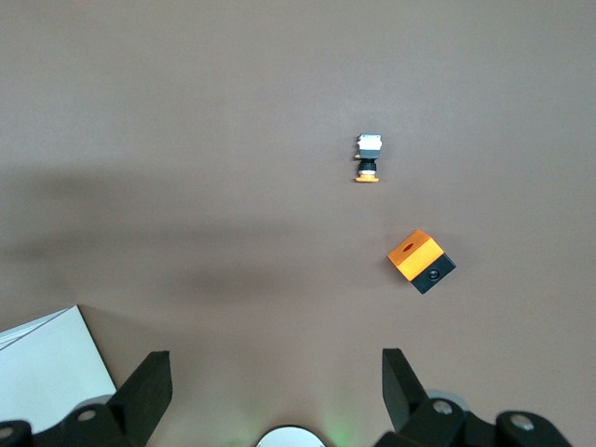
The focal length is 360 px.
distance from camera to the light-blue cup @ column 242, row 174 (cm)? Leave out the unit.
Can't see any light-blue cup
Work out how far the block @ column 421, row 262 is from the camera's viewpoint. Measure in cm. Leave out the unit.
56.7
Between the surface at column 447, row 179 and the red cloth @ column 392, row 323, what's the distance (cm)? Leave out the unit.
Not in view
